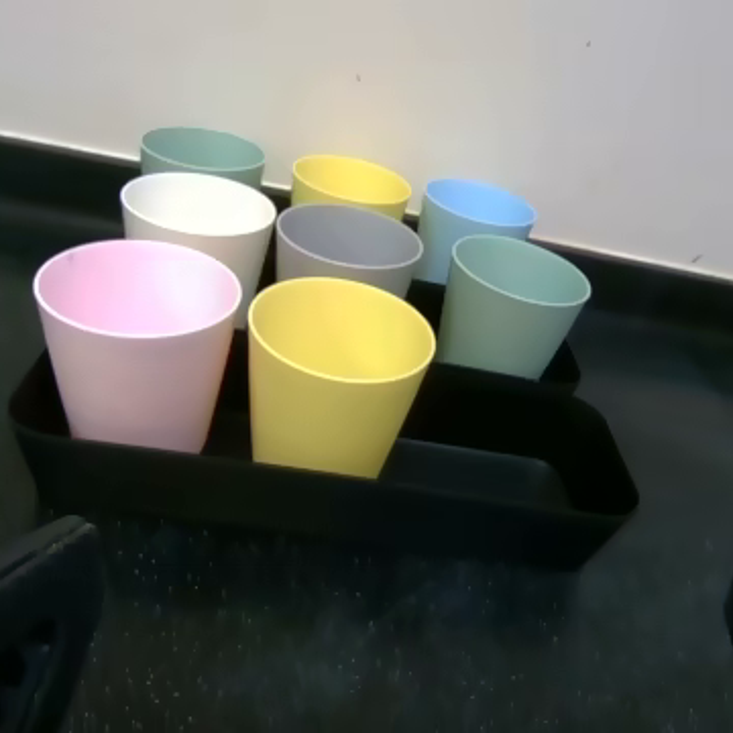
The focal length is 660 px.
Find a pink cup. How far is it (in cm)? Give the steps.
Pixel: (139, 298)
Endpoints: (117, 443), (143, 241)
Span in the image = sqrt((143 - 117)^2 + (443 - 241)^2) = 204 px
Actual span ≈ 8.7 cm
Depth = focal length * actual span / span in the image = 660 * 8.7 / 204 = 28.1 cm
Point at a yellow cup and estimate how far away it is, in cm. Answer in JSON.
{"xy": [343, 339], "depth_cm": 30.5}
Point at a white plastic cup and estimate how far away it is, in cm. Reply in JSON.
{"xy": [202, 212], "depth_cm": 37.3}
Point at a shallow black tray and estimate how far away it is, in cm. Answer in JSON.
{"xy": [483, 455], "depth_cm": 35.7}
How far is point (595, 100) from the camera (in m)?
0.478
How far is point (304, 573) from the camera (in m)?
0.272
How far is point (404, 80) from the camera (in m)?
0.471
